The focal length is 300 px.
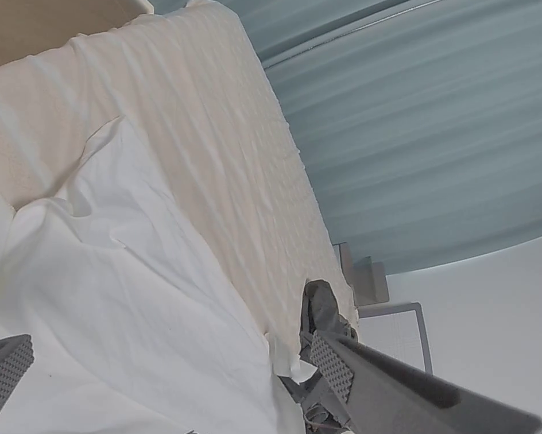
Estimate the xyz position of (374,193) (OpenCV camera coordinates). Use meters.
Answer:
(0.620, -0.134, 1.822)

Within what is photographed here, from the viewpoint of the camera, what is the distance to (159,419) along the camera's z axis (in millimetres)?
237

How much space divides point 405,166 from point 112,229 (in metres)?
1.727

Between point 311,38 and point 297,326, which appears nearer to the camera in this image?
point 297,326

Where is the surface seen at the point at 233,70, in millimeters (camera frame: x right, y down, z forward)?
(-82, -386, 731)

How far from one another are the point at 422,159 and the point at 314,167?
0.606 metres

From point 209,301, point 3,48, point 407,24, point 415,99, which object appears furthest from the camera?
point 415,99

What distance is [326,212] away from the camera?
6.450 ft

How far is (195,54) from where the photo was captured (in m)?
0.534

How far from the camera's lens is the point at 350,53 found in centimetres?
130.3

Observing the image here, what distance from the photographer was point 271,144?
0.899m

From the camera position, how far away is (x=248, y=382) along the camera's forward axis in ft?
1.391

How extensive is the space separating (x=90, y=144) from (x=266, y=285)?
43.4 centimetres

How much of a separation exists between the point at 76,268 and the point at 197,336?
0.182 meters

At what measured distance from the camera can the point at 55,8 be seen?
0.643 metres

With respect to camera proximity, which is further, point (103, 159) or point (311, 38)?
point (311, 38)

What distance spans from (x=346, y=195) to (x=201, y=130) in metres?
1.497

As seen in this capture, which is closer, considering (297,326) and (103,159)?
(103,159)

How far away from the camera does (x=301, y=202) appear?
1112 mm

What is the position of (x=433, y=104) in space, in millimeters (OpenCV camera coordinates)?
(852, -535, 1436)

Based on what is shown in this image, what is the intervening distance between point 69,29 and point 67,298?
0.986 metres

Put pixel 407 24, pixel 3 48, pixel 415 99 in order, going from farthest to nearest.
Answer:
pixel 415 99, pixel 407 24, pixel 3 48

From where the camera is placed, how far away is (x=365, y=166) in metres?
1.700
